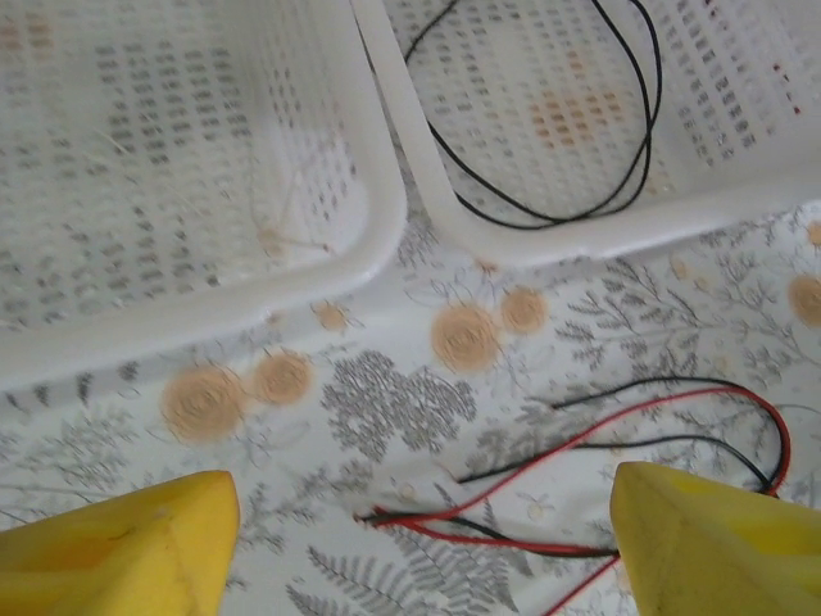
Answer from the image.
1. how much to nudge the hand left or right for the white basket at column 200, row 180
left: 124 mm
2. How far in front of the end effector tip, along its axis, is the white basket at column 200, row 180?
216 mm
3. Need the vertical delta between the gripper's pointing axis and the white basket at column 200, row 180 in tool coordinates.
up: 14 mm
